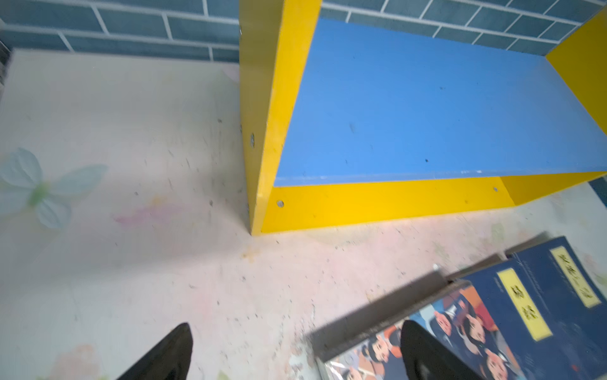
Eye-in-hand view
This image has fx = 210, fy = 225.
- Quick check: is the end effector to the left of the blue board seen at [412, 107]? (Y/N)
- Y
- Is rightward gripper motion going to take it away from the yellow label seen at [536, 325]? (Y/N)
- N
- Up or down in the image: which way must the yellow label move to reach the blue board seen at [412, 107]?
- Up
